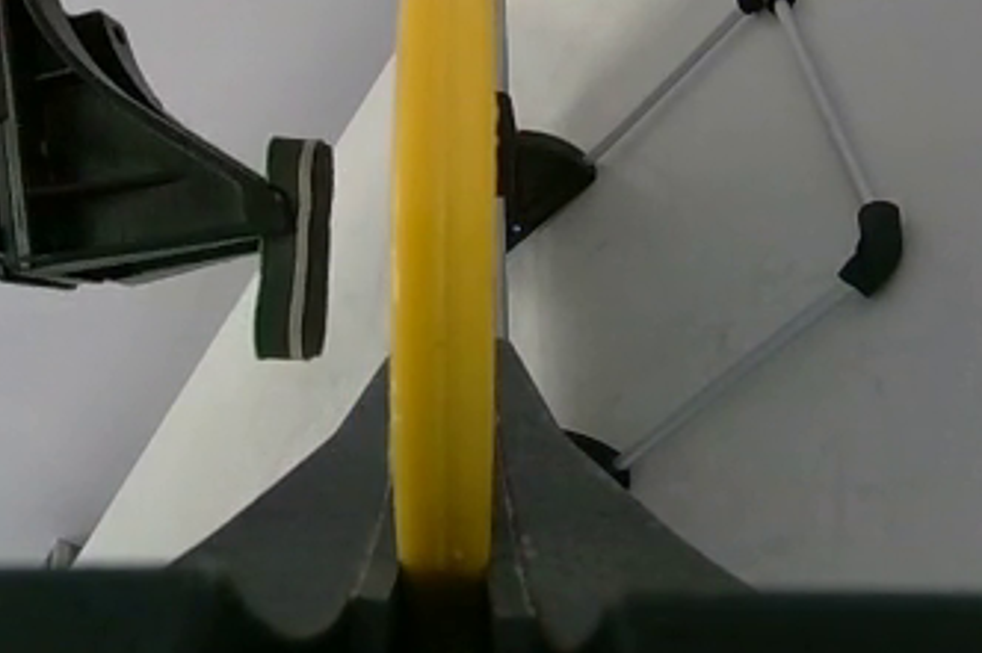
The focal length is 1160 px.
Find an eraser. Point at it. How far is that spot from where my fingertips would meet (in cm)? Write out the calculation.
Where the fingertips would meet: pixel (448, 367), depth: about 14.9 cm
Eraser: pixel (294, 246), depth: about 37.3 cm
Ahead = object depth - fingertip depth = 37.3 - 14.9 = 22.4 cm
Right of the fingertips: about -5.2 cm
Down from the fingertips: about -1.3 cm
Total distance = sqrt(ahead^2 + right^2 + down^2) = sqrt(22.4^2 + (-5.2)^2 + (-1.3)^2) = 23.0 cm
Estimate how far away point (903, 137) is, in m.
0.319
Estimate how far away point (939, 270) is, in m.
0.285
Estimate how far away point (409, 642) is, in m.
0.077
